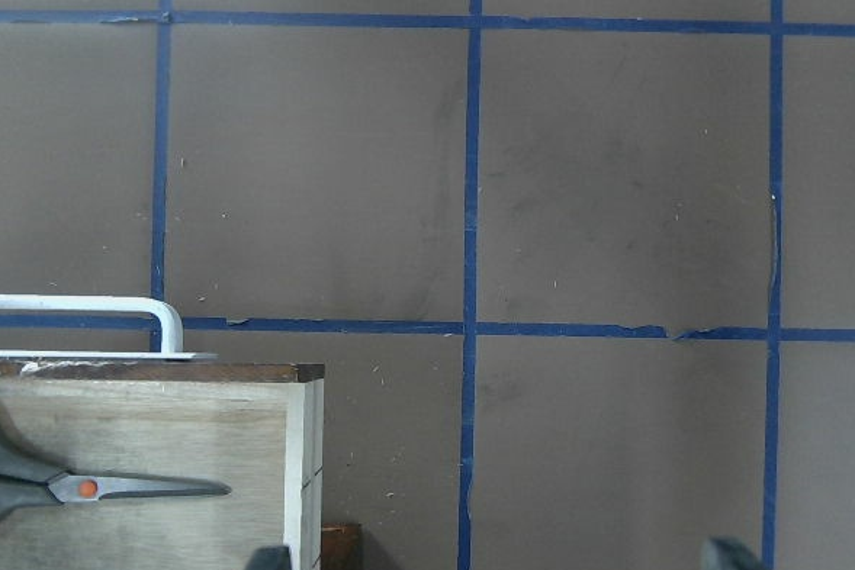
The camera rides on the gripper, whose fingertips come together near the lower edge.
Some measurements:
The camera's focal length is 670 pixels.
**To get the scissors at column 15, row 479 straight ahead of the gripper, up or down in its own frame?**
You'd move down.

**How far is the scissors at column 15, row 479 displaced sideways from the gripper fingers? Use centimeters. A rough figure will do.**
That's 26 centimeters to the left.

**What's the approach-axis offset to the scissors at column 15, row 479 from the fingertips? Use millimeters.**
About 224 millimeters, forward only.

